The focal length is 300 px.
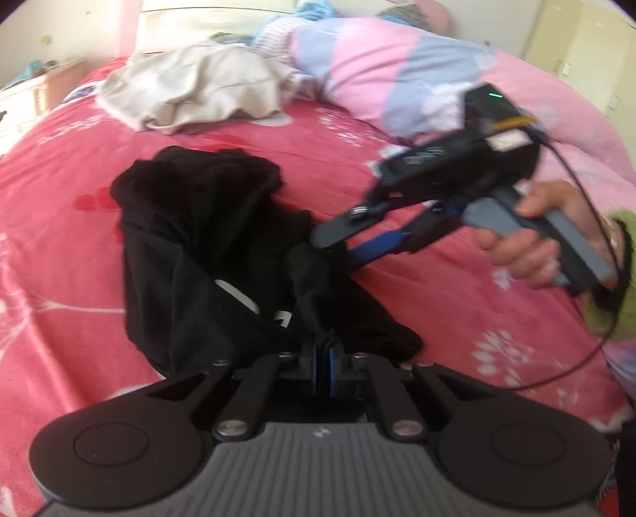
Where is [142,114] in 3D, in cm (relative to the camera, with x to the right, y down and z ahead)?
(-28.7, -25.7, 36.7)

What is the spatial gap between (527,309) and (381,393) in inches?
12.79

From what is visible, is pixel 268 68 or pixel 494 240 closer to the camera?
pixel 494 240

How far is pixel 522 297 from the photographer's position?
0.31 metres

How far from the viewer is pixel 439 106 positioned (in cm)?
40.9

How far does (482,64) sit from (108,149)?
604mm

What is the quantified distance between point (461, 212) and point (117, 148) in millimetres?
453

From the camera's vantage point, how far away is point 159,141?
1.218 feet

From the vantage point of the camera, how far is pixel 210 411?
2.73 inches

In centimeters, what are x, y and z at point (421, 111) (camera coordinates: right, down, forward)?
(17.3, -27.7, 43.5)

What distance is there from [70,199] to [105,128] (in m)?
0.22

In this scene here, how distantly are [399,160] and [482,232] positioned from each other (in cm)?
7.9

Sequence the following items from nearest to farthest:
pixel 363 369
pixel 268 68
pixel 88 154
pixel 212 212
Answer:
pixel 363 369, pixel 212 212, pixel 88 154, pixel 268 68

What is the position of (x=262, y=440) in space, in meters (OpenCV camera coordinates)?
(-0.012, 0.036, 0.056)

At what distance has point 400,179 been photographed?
161 mm

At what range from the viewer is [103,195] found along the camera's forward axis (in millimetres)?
269

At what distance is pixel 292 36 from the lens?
54.3cm

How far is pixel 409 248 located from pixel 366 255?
0.04 meters

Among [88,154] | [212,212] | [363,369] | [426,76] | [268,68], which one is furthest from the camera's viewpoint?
[268,68]

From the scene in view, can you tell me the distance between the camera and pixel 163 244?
17.1 centimetres

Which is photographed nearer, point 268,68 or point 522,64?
point 522,64

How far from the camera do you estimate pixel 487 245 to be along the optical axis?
0.18 m
